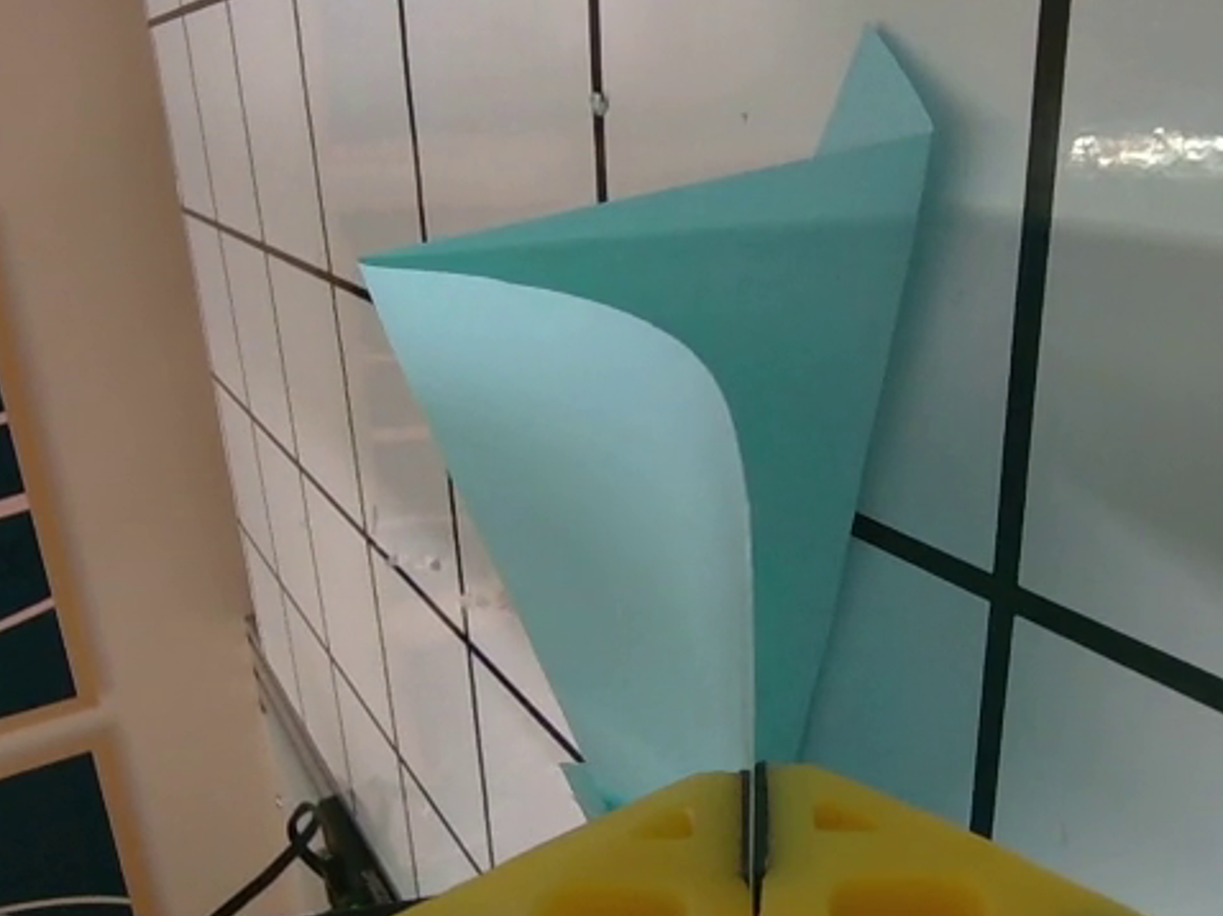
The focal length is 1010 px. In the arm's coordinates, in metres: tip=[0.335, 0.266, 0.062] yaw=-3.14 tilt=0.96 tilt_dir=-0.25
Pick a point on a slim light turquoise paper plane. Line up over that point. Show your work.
Slim light turquoise paper plane: at (738, 287)
Where the gripper would land: (1091, 672)
Offset right in the picture: about -0.025 m
Offset up in the picture: about 0.047 m
Picture right, in the arm's axes = (cos(yaw), sin(yaw)) = (cos(-3.14), sin(-3.14)) = (-1.000, -0.002)
Picture up, in the arm's axes = (-sin(yaw), cos(yaw)) = (0.002, -1.000)
Move = offset right * picture right + offset up * picture up = -0.025 * (-1.000, -0.002) + 0.047 * (0.002, -1.000) = (0.025, -0.047) m
Goal = tip + move = (0.335, 0.266) + (0.025, -0.047) = (0.360, 0.219) m
Distance to move = sqrt(0.025^2 + (-0.047)^2) = 0.053 m
Lined up to begin with (within 0.02 m)? 0.053 >= 0.02, so no
